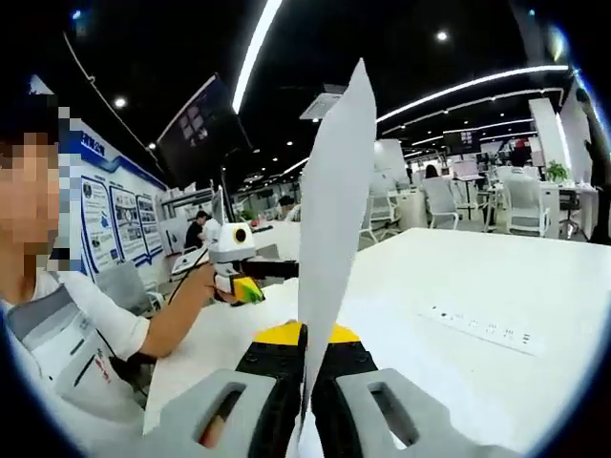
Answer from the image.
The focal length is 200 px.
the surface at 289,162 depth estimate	5.260 meters
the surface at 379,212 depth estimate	3.203 meters
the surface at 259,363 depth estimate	0.062 meters
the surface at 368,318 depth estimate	0.385 meters
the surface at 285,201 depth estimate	4.095 meters
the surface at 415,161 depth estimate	5.197 meters
